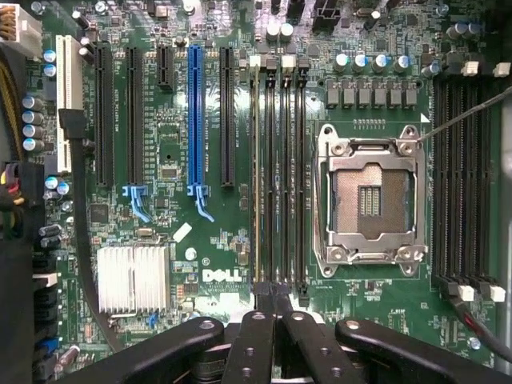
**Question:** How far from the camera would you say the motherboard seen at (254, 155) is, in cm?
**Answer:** 21.2 centimeters

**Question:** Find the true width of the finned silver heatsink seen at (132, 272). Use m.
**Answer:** 0.046 meters

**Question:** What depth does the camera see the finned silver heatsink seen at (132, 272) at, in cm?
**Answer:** 20.6 centimeters

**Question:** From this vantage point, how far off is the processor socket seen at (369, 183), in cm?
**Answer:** 21.2 centimeters

